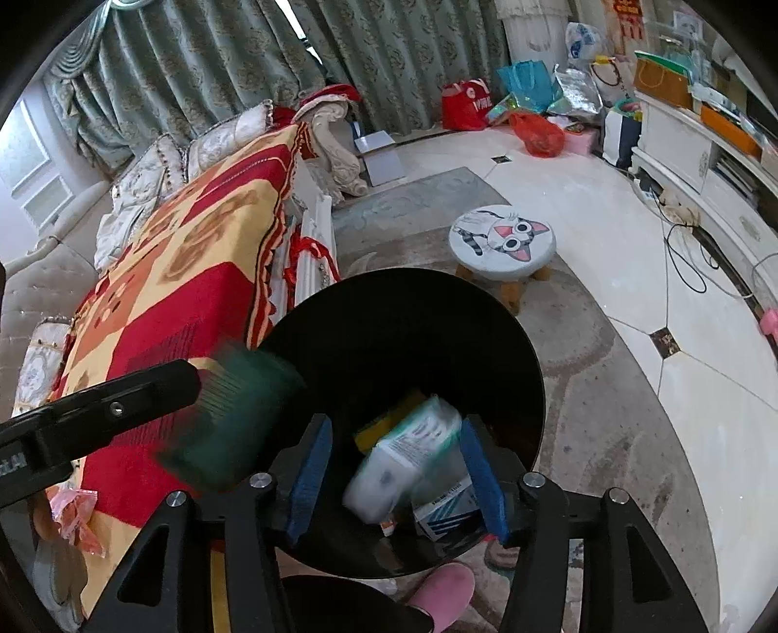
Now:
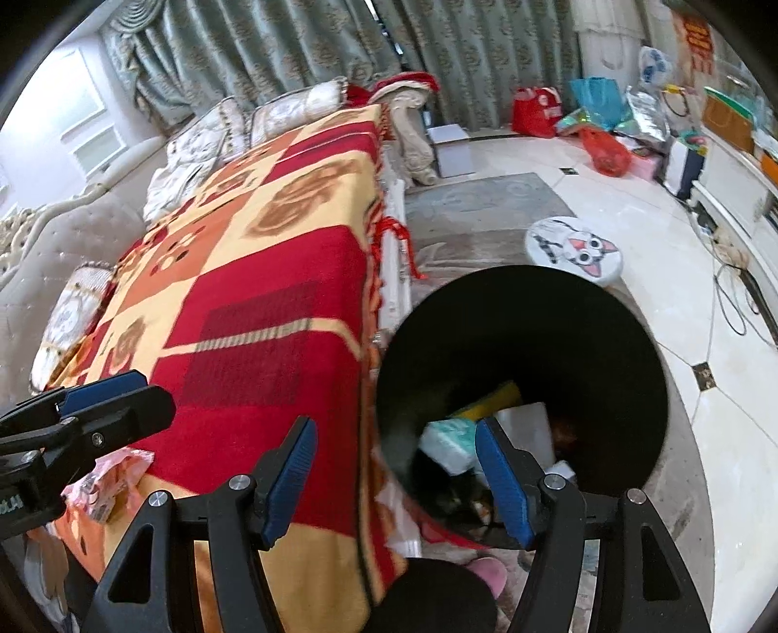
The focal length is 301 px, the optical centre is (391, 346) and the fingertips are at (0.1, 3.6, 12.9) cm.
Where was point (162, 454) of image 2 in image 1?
[103, 492]
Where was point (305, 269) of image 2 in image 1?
[193, 311]
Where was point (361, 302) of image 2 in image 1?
[246, 334]
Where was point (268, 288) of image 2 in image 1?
[167, 333]
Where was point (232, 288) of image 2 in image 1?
[144, 336]
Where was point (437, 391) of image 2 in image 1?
[339, 410]
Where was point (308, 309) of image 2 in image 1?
[189, 350]
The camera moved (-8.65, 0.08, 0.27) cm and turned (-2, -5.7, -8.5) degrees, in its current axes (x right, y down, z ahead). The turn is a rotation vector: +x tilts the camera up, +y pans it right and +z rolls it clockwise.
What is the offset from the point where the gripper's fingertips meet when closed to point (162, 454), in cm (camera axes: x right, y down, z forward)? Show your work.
Same point in image 1: (103, 492)
Lens distortion: too large to triangulate
Depth by eye ≈ 19.6 cm
Right of the camera ≈ -20.3 cm
Down from the camera ≈ 9.6 cm
Offset = (right, down, depth) − fingertips = (-20.3, 9.6, 19.6) − (0.1, 3.6, 12.9) = (-20.4, 6.0, 6.7) cm
Between the fingers? no
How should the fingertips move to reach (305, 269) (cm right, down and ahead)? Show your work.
Same point in image 1: (193, 311)
Lens distortion: too large to triangulate
Depth by eye ≈ 26.9 cm
Right of the camera ≈ -8.1 cm
Down from the camera ≈ -7.2 cm
Offset = (right, down, depth) − fingertips = (-8.1, -7.2, 26.9) − (0.1, 3.6, 12.9) = (-8.2, -10.8, 14.0) cm
Between the fingers? no
